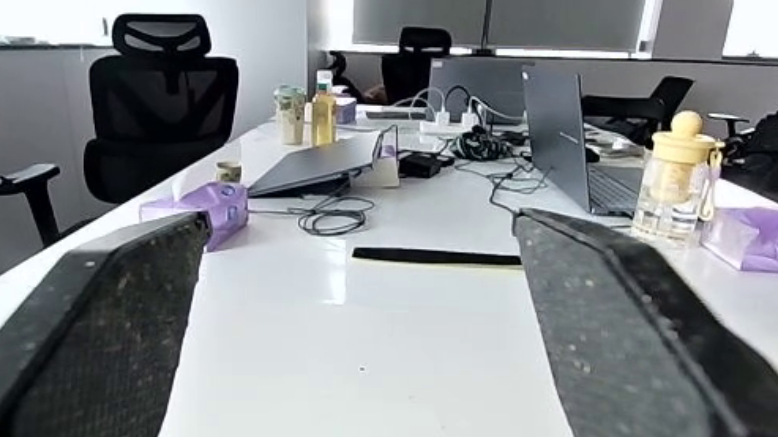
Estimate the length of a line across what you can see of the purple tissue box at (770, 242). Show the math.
Physical size ≈ 8.4 cm
Edge pixels: (769, 272), (772, 209)
Size in pixels = √((772 - 769)² + (272 - 209)²) = 63 px
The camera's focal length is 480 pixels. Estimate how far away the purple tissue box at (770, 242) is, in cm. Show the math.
Depth = focal length · physical size / size in pixels = 480 · 8.4 / 63 = 64.0 cm
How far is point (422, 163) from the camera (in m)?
0.991
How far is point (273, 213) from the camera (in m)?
0.757
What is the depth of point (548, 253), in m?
0.084
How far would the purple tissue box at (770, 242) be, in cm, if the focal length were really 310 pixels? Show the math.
Depth = focal length · physical size / size in pixels = 310 · 8.4 / 63 = 41.3 cm
